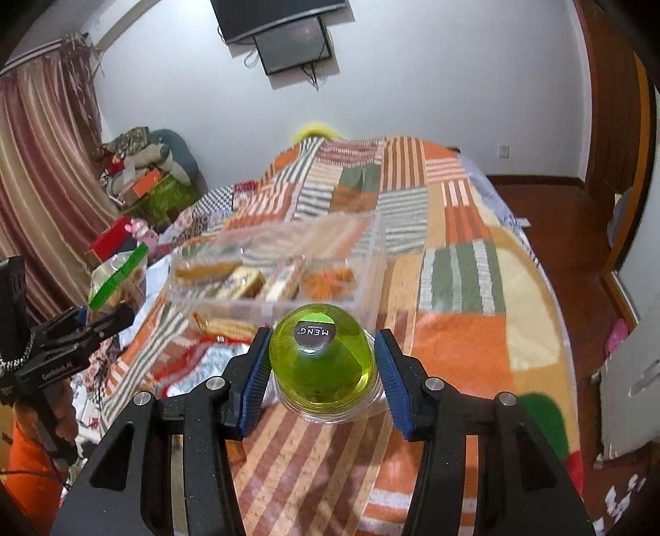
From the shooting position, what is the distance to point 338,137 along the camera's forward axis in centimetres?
141.6

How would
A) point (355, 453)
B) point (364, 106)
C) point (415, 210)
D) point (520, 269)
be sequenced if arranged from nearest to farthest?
point (355, 453), point (520, 269), point (415, 210), point (364, 106)

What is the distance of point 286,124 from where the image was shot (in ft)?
4.536

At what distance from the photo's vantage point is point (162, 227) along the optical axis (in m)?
1.427

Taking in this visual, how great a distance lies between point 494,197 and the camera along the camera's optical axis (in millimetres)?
500

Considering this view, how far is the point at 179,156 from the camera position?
1.433 m

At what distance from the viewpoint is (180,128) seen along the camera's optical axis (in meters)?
1.406

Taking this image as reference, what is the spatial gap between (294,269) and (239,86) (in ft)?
4.973

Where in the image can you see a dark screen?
(293, 43)

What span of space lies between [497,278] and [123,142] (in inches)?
89.75

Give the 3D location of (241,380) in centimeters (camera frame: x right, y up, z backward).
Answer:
(-2.8, -3.7, -8.0)

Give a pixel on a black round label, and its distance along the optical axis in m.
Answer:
(315,336), 0.106 m

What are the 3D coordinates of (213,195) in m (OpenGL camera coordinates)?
(-0.506, 0.364, -1.074)

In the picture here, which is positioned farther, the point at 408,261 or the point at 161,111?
the point at 161,111

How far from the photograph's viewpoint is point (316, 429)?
0.184 metres

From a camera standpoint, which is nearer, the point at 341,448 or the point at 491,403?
the point at 491,403

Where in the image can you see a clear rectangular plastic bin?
[371,264]

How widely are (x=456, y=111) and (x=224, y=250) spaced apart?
154.5 centimetres

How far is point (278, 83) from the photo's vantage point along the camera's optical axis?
119.1 cm

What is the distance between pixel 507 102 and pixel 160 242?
2.134 meters
